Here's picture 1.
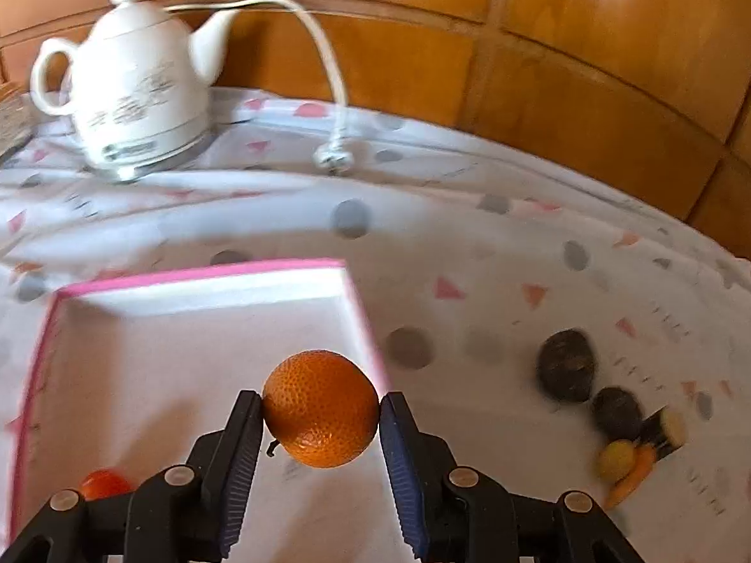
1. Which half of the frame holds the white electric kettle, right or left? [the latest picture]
left
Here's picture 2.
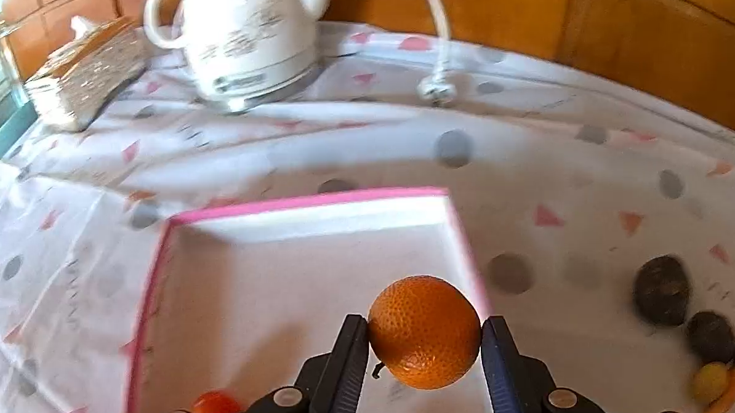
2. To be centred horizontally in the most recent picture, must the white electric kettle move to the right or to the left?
right
